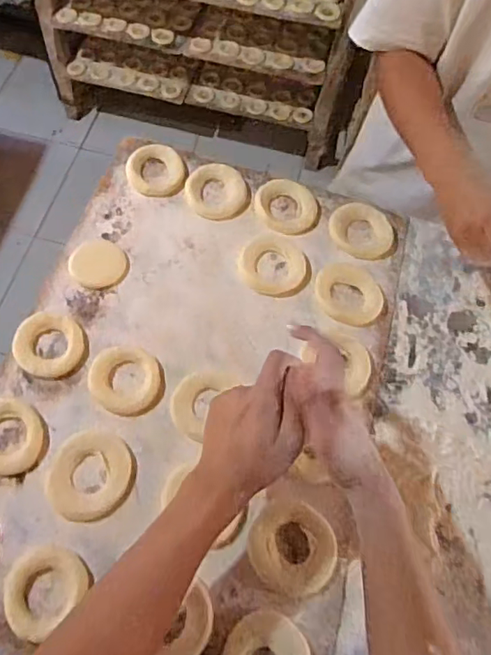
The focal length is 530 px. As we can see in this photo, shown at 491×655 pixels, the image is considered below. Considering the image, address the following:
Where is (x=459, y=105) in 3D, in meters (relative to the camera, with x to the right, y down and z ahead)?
(0.292, -0.304, 0.710)

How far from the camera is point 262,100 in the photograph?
167.5cm

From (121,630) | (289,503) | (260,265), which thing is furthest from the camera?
(260,265)

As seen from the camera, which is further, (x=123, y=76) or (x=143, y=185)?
(x=123, y=76)

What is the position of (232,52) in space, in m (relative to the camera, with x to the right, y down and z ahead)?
(-0.038, -0.821, 1.502)

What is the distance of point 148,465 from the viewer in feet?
1.944

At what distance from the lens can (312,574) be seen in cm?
56.3

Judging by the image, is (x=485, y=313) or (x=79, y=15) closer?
(x=485, y=313)

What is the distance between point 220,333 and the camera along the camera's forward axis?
663 mm

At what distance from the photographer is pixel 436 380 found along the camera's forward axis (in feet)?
2.201

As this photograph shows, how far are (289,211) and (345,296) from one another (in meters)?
0.140

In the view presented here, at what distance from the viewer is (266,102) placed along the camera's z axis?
5.455 feet

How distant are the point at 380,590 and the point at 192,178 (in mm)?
525

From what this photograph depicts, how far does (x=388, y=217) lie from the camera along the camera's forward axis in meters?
0.744

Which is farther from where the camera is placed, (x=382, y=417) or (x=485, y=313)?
(x=485, y=313)

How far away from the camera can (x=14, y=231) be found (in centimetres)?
172.9

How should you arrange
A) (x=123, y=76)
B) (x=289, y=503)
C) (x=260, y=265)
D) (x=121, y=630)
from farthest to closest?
1. (x=123, y=76)
2. (x=260, y=265)
3. (x=289, y=503)
4. (x=121, y=630)

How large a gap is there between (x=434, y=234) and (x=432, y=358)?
0.607 ft

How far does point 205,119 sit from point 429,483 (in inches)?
65.63

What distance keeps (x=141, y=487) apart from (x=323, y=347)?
0.250m

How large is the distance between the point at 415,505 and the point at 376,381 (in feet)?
0.449

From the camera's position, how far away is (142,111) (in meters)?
1.957

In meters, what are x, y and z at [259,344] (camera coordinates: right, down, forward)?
(0.017, 0.019, 0.658)
